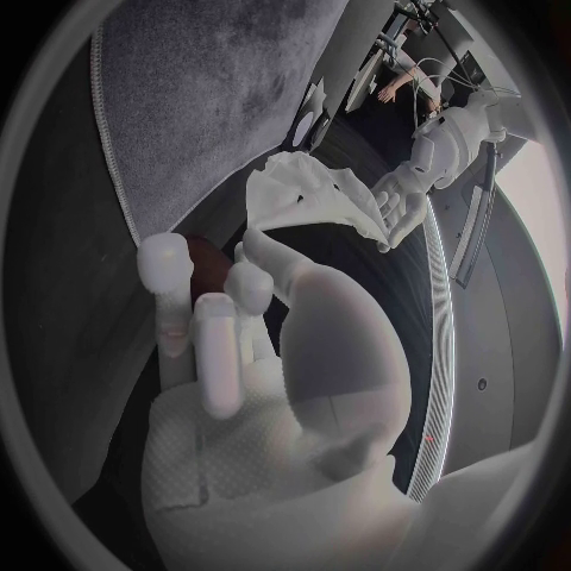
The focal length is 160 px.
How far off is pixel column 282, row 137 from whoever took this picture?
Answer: 10 inches
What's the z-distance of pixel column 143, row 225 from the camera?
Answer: 5 inches
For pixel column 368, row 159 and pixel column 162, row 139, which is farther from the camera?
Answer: pixel column 368, row 159
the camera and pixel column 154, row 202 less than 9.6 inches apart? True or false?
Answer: true
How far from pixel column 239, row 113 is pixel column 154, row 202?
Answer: 5 inches
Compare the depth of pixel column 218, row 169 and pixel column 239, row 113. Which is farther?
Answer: pixel column 218, row 169
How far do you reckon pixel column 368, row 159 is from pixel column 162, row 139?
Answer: 92 inches
